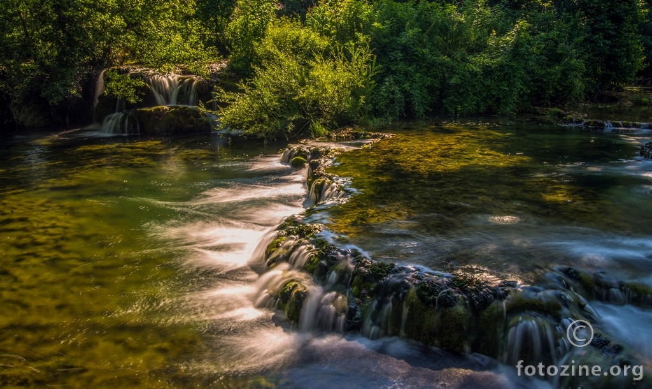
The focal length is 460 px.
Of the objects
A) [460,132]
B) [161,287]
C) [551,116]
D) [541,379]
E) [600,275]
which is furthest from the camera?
[551,116]

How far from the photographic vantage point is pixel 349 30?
825 inches

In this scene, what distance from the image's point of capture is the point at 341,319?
5.39m

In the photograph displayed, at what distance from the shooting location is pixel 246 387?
4.52m

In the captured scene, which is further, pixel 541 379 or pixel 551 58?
pixel 551 58

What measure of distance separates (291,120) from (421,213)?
33.1 feet

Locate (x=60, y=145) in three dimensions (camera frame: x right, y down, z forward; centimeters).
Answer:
(-1030, -191, 1762)

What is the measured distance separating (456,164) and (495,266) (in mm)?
5566

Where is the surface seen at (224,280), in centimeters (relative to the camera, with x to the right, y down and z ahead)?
(-150, 126, 671)

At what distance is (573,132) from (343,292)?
13.7 metres

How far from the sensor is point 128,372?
4629 millimetres

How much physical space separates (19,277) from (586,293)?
7.63 meters

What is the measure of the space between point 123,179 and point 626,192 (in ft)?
38.7

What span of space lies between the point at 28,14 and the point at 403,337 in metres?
21.4

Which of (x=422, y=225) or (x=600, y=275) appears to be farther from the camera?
(x=422, y=225)

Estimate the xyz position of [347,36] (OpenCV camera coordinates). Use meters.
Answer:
(0.98, -7.30, 21.00)

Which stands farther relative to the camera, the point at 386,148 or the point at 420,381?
the point at 386,148

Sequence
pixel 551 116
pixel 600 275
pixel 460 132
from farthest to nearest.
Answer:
1. pixel 551 116
2. pixel 460 132
3. pixel 600 275

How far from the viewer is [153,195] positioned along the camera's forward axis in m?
10.9

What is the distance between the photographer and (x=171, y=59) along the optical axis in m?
20.0

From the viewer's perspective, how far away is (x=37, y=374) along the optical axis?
15.0 feet

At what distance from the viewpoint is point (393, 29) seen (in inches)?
837

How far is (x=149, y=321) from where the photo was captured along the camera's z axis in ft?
18.3
